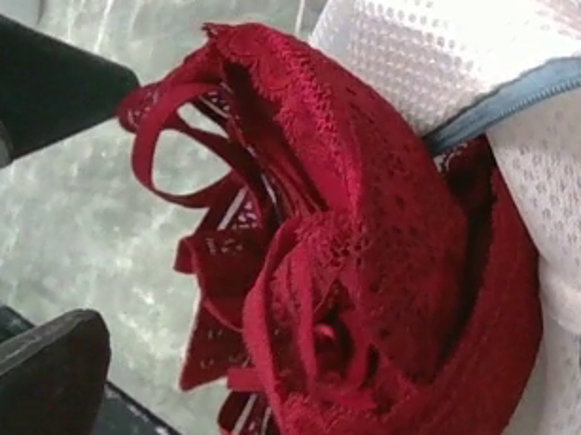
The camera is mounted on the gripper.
Estimate how far from the lens point (105, 282) is. A rough figure will do. Use a full sentence.

The depth of point (105, 282) is 18 inches.

How far does point (44, 205) lie from the point of view of this shot? A rough figure will do. Use a full sentence.

From the look of it, point (44, 205) is 21 inches from the camera.

Give me the range from the camera to point (426, 44). A rough figure will do. Use a full sentence.

Seen from the camera, point (426, 44) lies at a depth of 8 inches.

Is point (489, 220) further away from the camera than point (44, 392)?

yes

Is point (523, 148) less than 10 inches out from the lens?

yes

Is point (415, 82) nearer than 10 inches to the camera or not?

yes

Judging from the image, how far is point (415, 82) from point (44, 205)? A rough figure will do. Use a full sentence.

Point (44, 205) lies at a distance from point (415, 82) of about 15 inches.

What's the length of the vector from point (489, 220) to point (44, 392)? A rough figure will do. Use a full sentence.

The distance from point (489, 220) to point (44, 392) is 4 inches.

